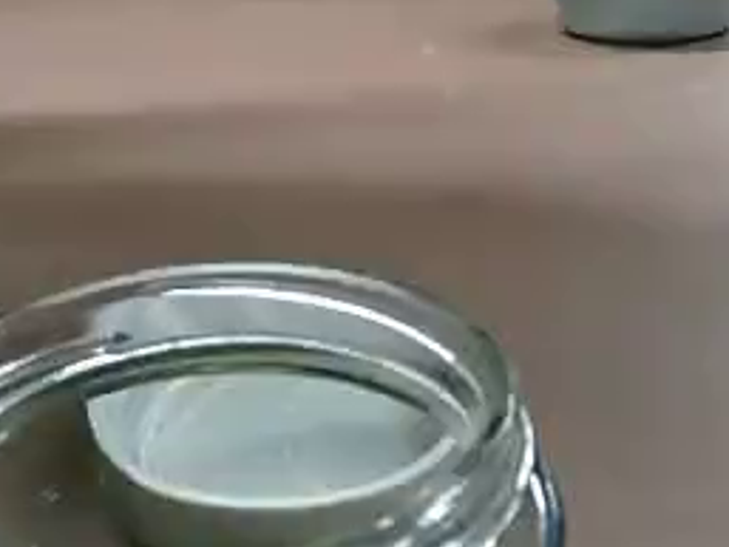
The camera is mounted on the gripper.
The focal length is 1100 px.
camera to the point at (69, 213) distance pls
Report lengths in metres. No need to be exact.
0.40 m
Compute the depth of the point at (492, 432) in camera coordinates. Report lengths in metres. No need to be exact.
0.14 m
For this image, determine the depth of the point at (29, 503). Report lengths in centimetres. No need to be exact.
15 cm
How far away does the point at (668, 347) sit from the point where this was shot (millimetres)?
279 mm
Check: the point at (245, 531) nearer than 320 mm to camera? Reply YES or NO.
YES
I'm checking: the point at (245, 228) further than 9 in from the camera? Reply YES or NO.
YES
